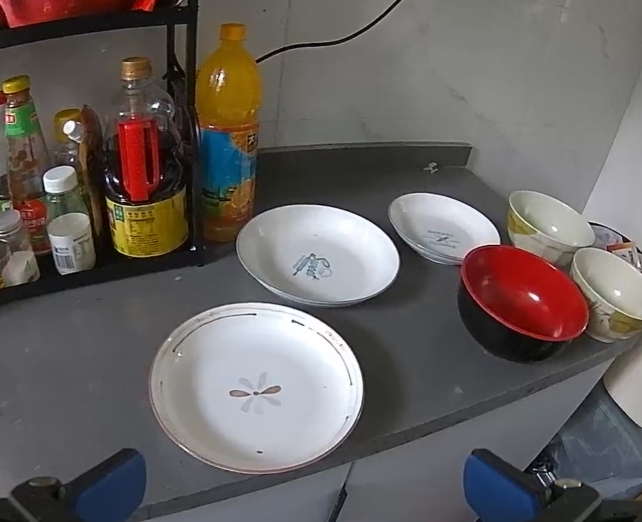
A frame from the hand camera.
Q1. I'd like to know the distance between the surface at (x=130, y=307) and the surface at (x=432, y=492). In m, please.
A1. 0.513 m

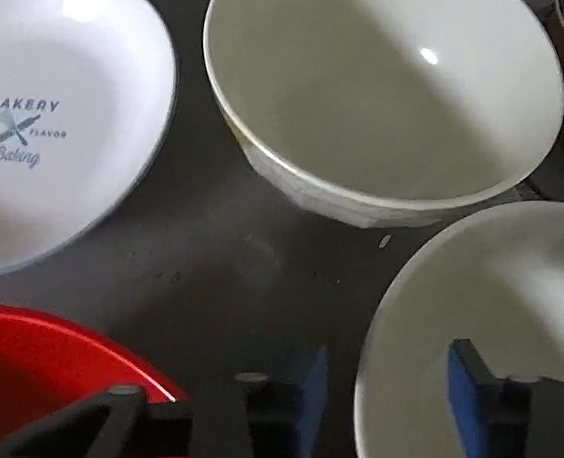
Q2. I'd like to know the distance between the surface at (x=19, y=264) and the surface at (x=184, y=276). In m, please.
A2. 0.073 m

